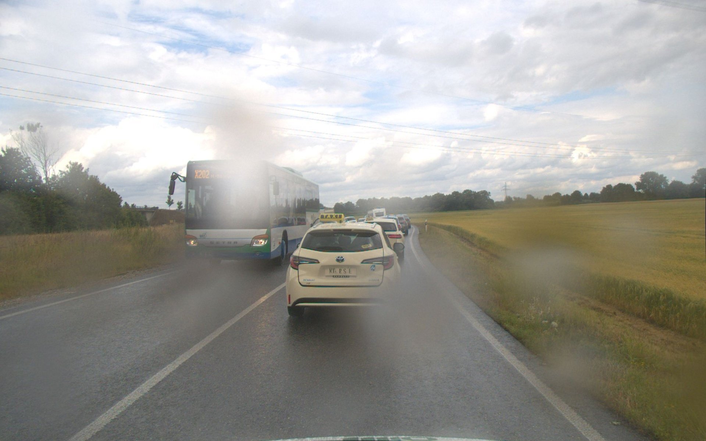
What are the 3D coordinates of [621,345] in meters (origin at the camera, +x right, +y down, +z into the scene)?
(3.11, 1.45, 7.02)

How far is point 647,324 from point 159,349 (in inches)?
398

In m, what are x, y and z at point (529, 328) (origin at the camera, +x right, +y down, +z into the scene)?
(2.39, 1.49, 8.32)

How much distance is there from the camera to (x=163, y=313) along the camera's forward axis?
9740mm

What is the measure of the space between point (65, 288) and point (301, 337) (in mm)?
8268

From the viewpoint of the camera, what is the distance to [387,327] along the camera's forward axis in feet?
27.6

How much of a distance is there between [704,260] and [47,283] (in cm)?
2099

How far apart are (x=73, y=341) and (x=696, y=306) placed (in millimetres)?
10689

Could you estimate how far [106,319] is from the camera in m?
8.98

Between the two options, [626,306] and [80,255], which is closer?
[626,306]

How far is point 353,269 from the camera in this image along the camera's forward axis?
8.31 meters

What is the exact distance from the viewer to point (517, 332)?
7968mm

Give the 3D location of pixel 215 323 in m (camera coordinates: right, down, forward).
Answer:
(-2.12, 1.50, 8.80)

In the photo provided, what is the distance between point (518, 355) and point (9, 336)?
6.47 metres

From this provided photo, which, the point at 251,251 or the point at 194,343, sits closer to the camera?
the point at 194,343

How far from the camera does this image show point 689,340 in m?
10.8

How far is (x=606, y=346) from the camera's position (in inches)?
266

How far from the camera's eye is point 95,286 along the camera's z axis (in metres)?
13.4

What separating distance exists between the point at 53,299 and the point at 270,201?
8255mm

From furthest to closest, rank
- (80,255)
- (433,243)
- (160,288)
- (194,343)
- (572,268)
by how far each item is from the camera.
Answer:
(433,243) → (80,255) → (572,268) → (160,288) → (194,343)

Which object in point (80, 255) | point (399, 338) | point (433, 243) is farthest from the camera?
point (433, 243)

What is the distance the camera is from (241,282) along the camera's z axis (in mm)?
14399

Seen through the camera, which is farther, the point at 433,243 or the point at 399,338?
the point at 433,243
